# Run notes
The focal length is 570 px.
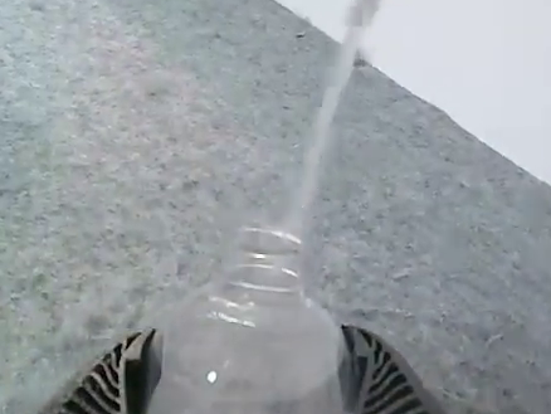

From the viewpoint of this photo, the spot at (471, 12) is 421 mm away.
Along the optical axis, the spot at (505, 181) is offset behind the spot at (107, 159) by 74 mm.
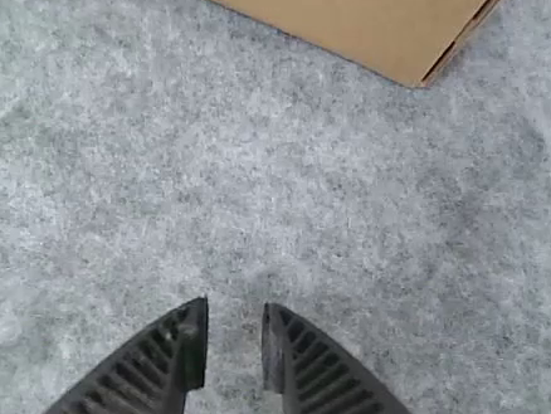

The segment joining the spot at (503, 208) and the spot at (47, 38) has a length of 146 mm.
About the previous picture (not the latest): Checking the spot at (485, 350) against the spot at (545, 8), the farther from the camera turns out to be the spot at (545, 8).
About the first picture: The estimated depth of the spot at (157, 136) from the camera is 345 mm.
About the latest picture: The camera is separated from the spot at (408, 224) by 168 mm.
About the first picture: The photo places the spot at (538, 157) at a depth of 410 mm.
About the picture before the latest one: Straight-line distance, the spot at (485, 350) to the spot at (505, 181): 152 mm.
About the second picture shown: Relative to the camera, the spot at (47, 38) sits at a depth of 171 mm.
